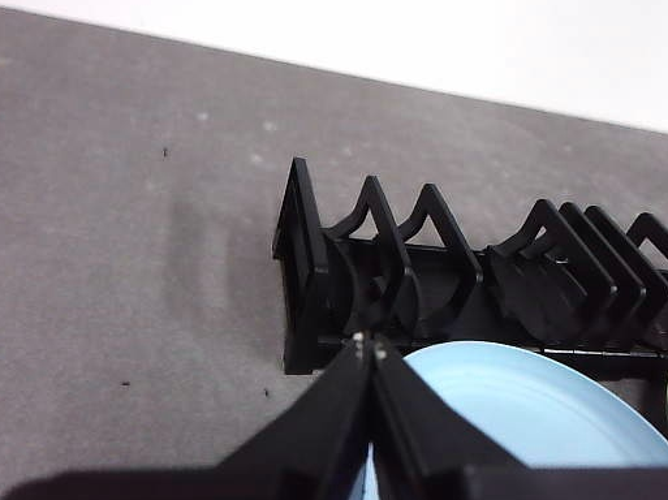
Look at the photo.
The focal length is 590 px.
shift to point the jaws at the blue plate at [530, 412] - Right 0.100 m / down 0.163 m
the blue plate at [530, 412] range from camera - 0.372 m
